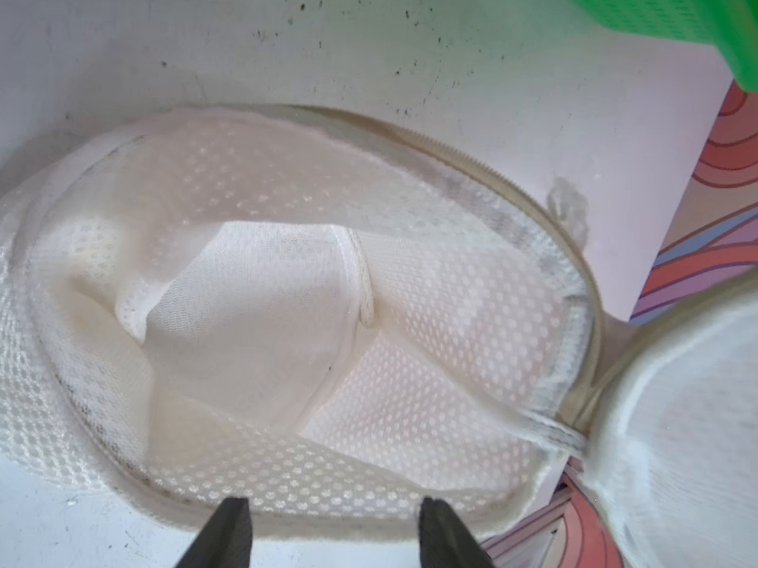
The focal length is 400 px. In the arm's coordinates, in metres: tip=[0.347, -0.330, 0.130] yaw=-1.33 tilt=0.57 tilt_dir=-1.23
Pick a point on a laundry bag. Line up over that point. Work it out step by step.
Laundry bag: at (269, 306)
Going straight down, the gripper lands at: (201, 326)
Gap right in the image ≈ 0.032 m
Gap up in the image ≈ 0.003 m
Image right, in the arm's axes = (cos(yaw), sin(yaw)) = (cos(-1.33), sin(-1.33)) = (0.238, -0.971)
Image up, in the arm's axes = (-sin(yaw), cos(yaw)) = (0.971, 0.238)
Move = gap right * image right + gap up * image up = 0.032 * (0.238, -0.971) + 0.003 * (0.971, 0.238) = (0.011, -0.030) m
Goal = tip + move = (0.347, -0.330) + (0.011, -0.030) = (0.358, -0.360) m
Length of the move = sqrt(0.011^2 + (-0.030)^2) = 0.032 m
Already lined up (within 0.02 m)? 0.032 >= 0.02, so no
